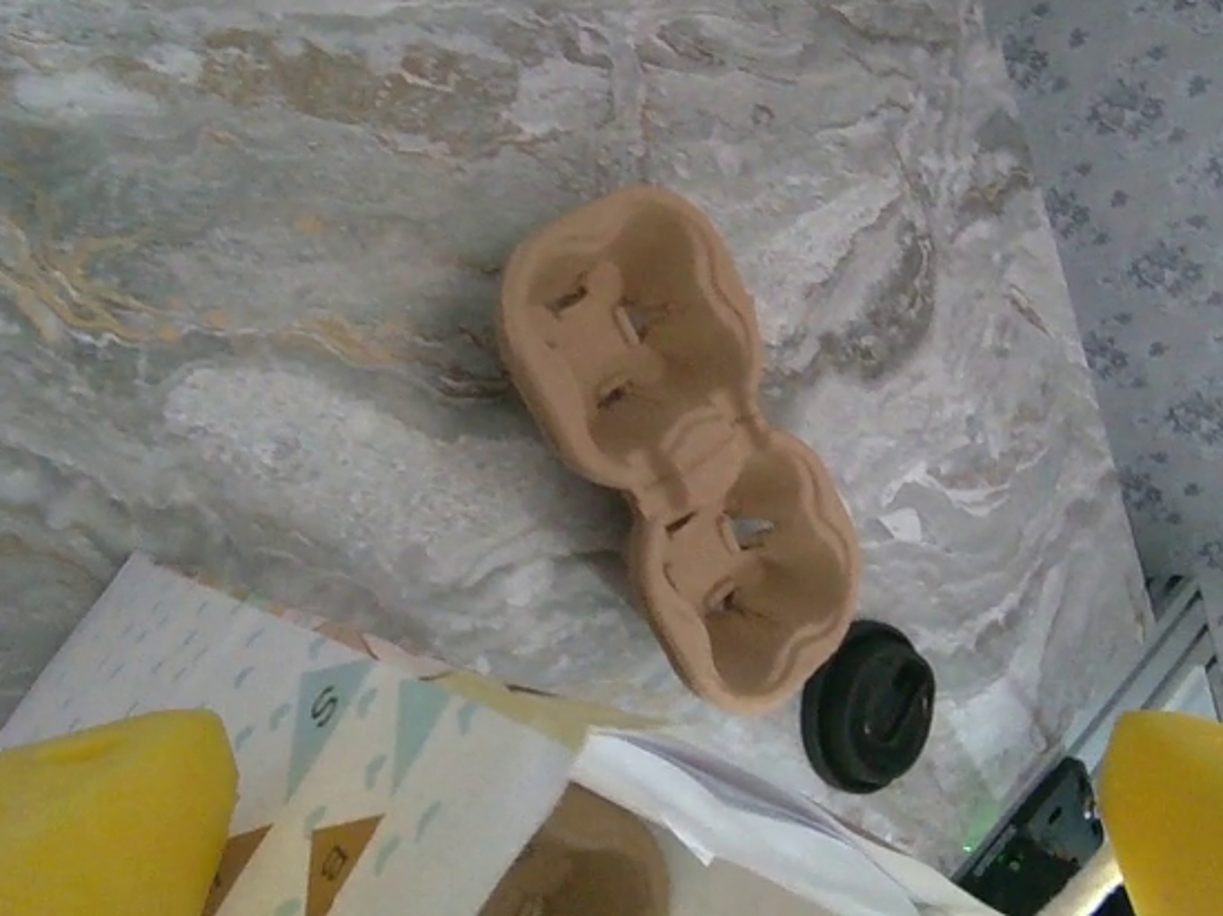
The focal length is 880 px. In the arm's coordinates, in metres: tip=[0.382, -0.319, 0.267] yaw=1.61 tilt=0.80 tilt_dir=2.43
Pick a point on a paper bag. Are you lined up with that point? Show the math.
Paper bag: pixel (379, 790)
Going straight down, the gripper lands at: (574, 726)
Error right in the image: about -0.016 m
Error up in the image: about -0.011 m
Image right, in the arm's axes = (cos(yaw), sin(yaw)) = (cos(1.61), sin(1.61)) = (-0.039, 0.999)
Image up, in the arm's axes = (-sin(yaw), cos(yaw)) = (-0.999, -0.039)
Move = error right * image right + error up * image up = -0.016 * (-0.039, 0.999) + (-0.011) * (-0.999, -0.039) = (0.012, -0.016) m
Target = tip + move = (0.382, -0.319) + (0.012, -0.016) = (0.394, -0.335) m
Distance to move = sqrt(0.012^2 + (-0.016)^2) = 0.02000 m
Lined up (within 0.02 m)? 0.02000 >= 0.02, so no
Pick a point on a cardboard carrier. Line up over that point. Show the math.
Cardboard carrier: pixel (677, 465)
Going straight down, the gripper lands at: (574, 726)
Error right in the image: about 0.143 m
Error up in the image: about 0.048 m
Image right, in the arm's axes = (cos(yaw), sin(yaw)) = (cos(1.61), sin(1.61)) = (-0.039, 0.999)
Image up, in the arm's axes = (-sin(yaw), cos(yaw)) = (-0.999, -0.039)
Move = error right * image right + error up * image up = 0.143 * (-0.039, 0.999) + 0.048 * (-0.999, -0.039) = (-0.054, 0.141) m
Target = tip + move = (0.382, -0.319) + (-0.054, 0.141) = (0.328, -0.178) m
Distance to move = sqrt((-0.054)^2 + 0.141^2) = 0.151 m
Lined up before the move (within 0.02 m)? 0.151 >= 0.02, so no
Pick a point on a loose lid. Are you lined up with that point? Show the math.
Loose lid: pixel (866, 710)
Going straight down, the gripper lands at: (574, 726)
Error right in the image: about 0.291 m
Error up in the image: about -0.067 m
Image right, in the arm's axes = (cos(yaw), sin(yaw)) = (cos(1.61), sin(1.61)) = (-0.039, 0.999)
Image up, in the arm's axes = (-sin(yaw), cos(yaw)) = (-0.999, -0.039)
Move = error right * image right + error up * image up = 0.291 * (-0.039, 0.999) + (-0.067) * (-0.999, -0.039) = (0.056, 0.293) m
Target = tip + move = (0.382, -0.319) + (0.056, 0.293) = (0.438, -0.026) m
Distance to move = sqrt(0.056^2 + 0.293^2) = 0.298 m
Lined up (within 0.02 m)? 0.298 >= 0.02, so no
